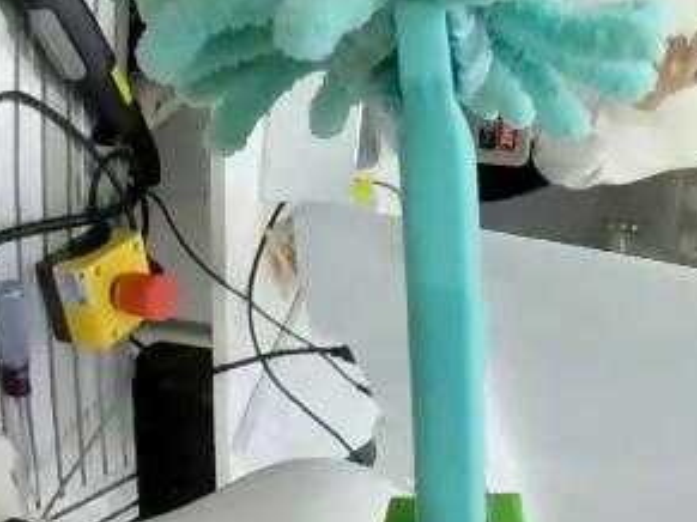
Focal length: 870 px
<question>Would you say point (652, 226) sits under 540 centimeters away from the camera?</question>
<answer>Yes.</answer>
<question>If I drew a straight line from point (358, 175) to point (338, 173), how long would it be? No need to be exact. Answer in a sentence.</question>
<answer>It comes to 4 centimeters.</answer>
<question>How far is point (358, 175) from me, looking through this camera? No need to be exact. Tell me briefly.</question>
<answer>87 centimeters.</answer>
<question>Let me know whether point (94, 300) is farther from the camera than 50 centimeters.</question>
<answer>Yes.</answer>
